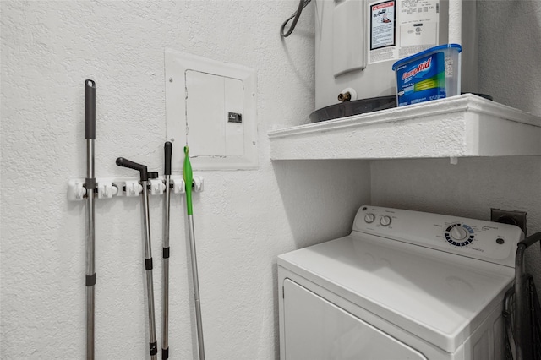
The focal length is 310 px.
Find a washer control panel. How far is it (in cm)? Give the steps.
Position in the image: (441, 232)
Edges: (355, 217), (516, 246)
Apparent span = √((516 - 355)² + (246 - 217)²) = 164 px
Real span ≈ 60.3 cm
Distance = focal length × real span / apparent span = 310 × 60.3 / 164 = 114.0 cm
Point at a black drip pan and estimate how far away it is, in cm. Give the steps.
Position in the image: (353, 108)
Edges: (310, 117), (396, 100)
Apparent span = √((396 - 310)² + (117 - 100)²) = 88 px
Real span ≈ 28.5 cm
Distance = focal length × real span / apparent span = 310 × 28.5 / 88 = 100.4 cm
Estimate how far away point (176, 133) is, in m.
1.04
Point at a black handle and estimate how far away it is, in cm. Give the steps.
Position in the image: (90, 109)
Edges: (89, 79), (90, 138)
Apparent span = √((90 - 89)² + (138 - 79)²) = 59 px
Real span ≈ 16.5 cm
Distance = focal length × real span / apparent span = 310 × 16.5 / 59 = 86.7 cm
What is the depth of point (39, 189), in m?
0.85
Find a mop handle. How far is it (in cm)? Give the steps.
Position in the image: (146, 248)
Edges: (136, 162), (156, 358)
Apparent span = √((156 - 136)² + (358 - 162)²) = 197 px
Real span ≈ 61.1 cm
Distance = focal length × real span / apparent span = 310 × 61.1 / 197 = 96.1 cm
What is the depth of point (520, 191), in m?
1.11
